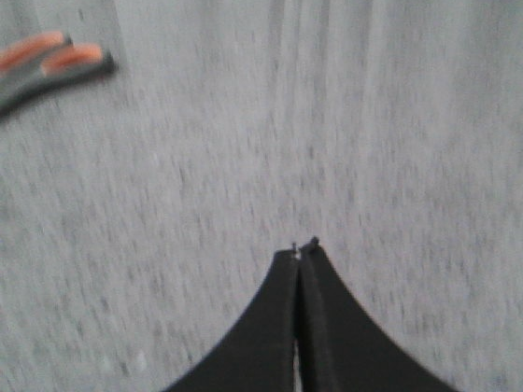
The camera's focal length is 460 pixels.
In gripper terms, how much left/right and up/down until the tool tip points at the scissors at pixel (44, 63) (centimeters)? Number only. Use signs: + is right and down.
-17.9, -2.0
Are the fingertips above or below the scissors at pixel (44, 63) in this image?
below
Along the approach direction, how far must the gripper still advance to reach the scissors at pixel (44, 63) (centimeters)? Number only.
23.1
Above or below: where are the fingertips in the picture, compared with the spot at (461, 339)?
above
